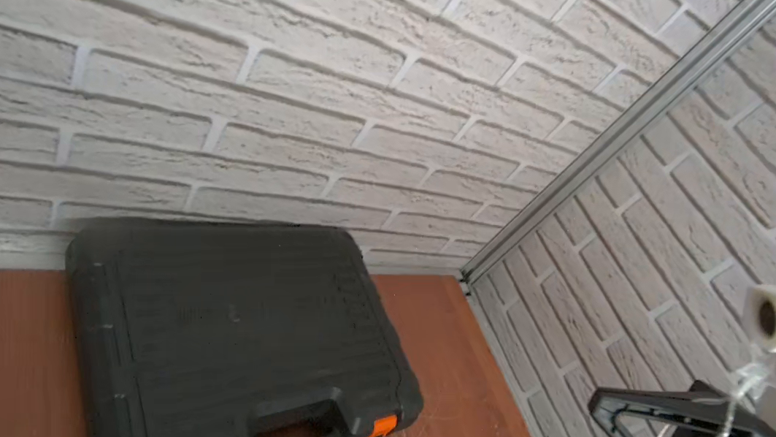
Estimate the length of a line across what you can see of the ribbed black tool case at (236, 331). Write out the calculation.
Actual span ≈ 35.1 cm
Edges: (83, 385), (371, 284)
Apparent span = sqrt((371 - 83)^2 + (385 - 284)^2) = 305 px
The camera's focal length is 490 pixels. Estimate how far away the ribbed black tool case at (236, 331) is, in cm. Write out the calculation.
Distance from the camera = focal length * actual span / apparent span = 490 * 35.1 / 305 = 56.4 cm
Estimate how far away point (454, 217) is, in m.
0.828
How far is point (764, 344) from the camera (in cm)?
28.8
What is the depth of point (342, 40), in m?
0.488
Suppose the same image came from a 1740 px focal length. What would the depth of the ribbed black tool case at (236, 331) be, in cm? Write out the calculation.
Distance from the camera = focal length * actual span / apparent span = 1740 * 35.1 / 305 = 200.2 cm
